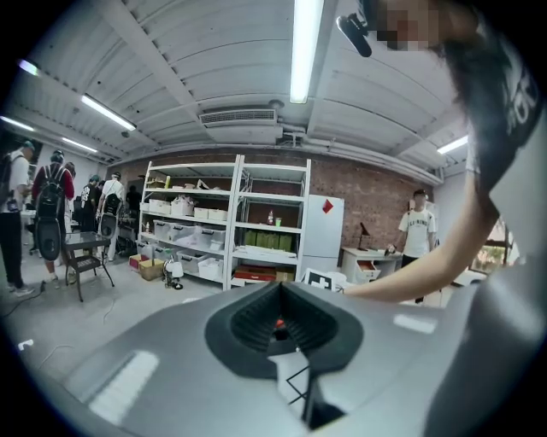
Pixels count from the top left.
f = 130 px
The surface at (234, 157) is at a depth of 8.4 feet.
Between the surface at (294, 109) and the surface at (345, 249), the greater distance from the camera belongs to the surface at (345, 249).
Of the surface at (236, 134) and the surface at (180, 140), nearest the camera position is the surface at (236, 134).
